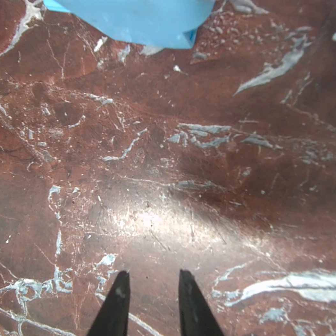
the marble table near (150,169) depth:
0.138 meters
pixel (119,51) depth:
0.127 meters
pixel (175,218) depth:
0.141 meters
pixel (26,325) depth:
0.203 meters
pixel (278,148) depth:
0.118 meters
